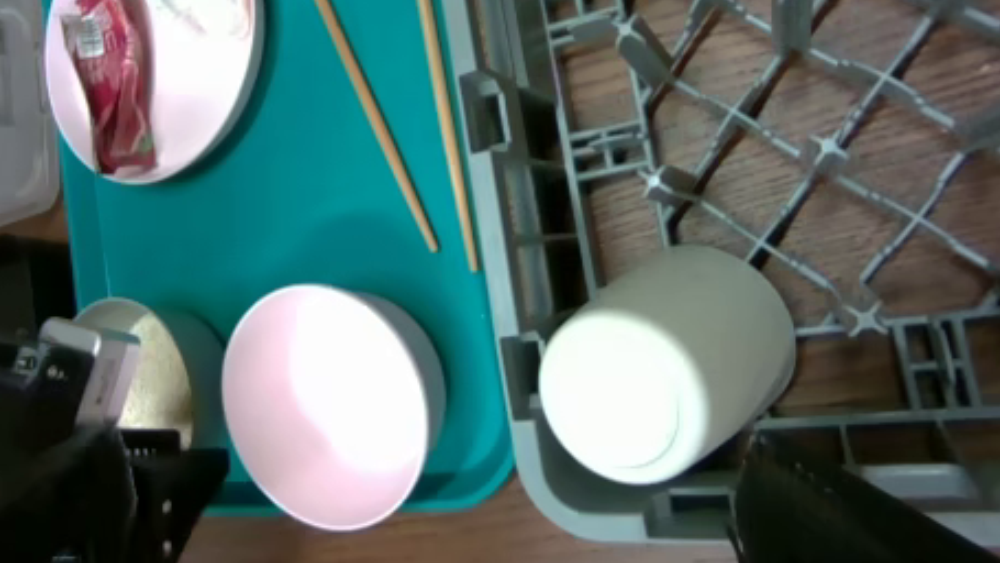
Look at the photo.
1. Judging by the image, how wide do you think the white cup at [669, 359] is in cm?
5.8
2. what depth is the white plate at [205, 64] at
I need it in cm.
44.2
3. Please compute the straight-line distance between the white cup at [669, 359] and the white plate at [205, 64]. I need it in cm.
34.0
